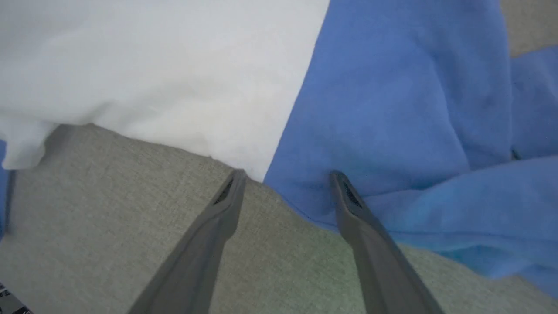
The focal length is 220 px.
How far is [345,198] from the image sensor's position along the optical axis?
0.088 m

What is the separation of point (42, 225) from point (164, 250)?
0.249 ft

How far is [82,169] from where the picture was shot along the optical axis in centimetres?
11.4

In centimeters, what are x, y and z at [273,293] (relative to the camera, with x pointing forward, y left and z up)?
(10.3, 0.3, -6.7)

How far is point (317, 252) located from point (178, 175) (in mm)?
81

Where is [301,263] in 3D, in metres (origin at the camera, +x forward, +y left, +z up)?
(0.105, -0.011, -0.053)

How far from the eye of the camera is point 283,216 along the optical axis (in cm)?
10.9

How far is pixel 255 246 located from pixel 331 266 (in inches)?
1.51

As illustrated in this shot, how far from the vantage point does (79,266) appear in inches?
4.34

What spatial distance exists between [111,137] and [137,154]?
0.019 metres

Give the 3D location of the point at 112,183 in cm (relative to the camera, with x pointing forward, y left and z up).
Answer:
(11.2, 8.9, -1.5)

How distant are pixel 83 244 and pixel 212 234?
9.2 centimetres

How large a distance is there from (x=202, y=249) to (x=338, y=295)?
0.237 ft

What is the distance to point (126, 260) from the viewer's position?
108 mm

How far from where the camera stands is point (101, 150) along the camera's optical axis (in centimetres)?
11.6

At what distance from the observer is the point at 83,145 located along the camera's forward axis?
117 mm

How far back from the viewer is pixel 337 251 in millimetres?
106

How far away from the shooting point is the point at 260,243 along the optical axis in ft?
0.347
